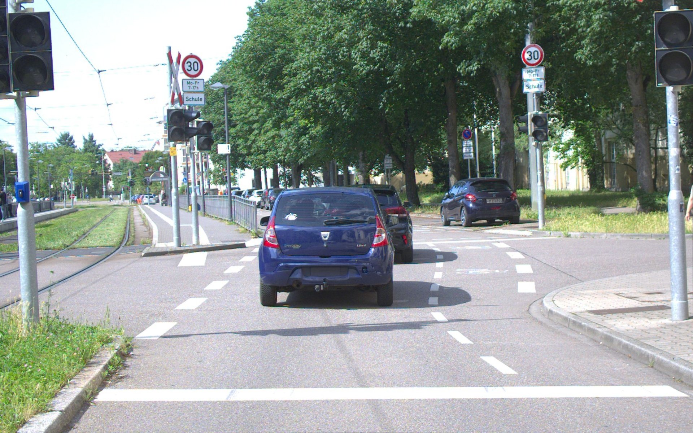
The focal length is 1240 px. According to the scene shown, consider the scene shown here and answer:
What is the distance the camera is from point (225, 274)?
20669 millimetres

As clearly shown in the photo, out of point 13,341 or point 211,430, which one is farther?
point 13,341

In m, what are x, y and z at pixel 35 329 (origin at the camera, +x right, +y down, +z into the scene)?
(-2.92, 1.11, 11.71)

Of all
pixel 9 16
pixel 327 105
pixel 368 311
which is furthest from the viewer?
pixel 327 105

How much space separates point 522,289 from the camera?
698 inches

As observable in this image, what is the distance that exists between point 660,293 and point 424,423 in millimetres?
8163

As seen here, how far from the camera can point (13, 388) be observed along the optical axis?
7899mm

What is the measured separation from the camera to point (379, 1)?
40484 mm

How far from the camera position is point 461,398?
28.9ft

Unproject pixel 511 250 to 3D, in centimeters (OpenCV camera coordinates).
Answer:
(335, 77, 2472)

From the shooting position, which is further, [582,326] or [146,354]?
[582,326]

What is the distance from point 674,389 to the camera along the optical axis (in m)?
9.26

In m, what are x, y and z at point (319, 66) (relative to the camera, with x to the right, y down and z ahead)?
(-1.01, -6.03, 51.48)

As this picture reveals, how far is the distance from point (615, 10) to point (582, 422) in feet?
77.1

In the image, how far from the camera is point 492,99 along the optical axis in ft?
184

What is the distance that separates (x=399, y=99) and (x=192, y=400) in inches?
1714

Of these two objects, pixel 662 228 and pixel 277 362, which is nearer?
pixel 277 362

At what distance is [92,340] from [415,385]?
2724mm

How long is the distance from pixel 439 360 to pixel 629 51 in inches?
893

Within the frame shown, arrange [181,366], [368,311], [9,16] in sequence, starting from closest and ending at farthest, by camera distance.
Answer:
[181,366] → [9,16] → [368,311]

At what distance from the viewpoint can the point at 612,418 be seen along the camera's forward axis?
798cm

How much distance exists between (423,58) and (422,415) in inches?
1593

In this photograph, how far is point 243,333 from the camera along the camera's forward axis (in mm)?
12590
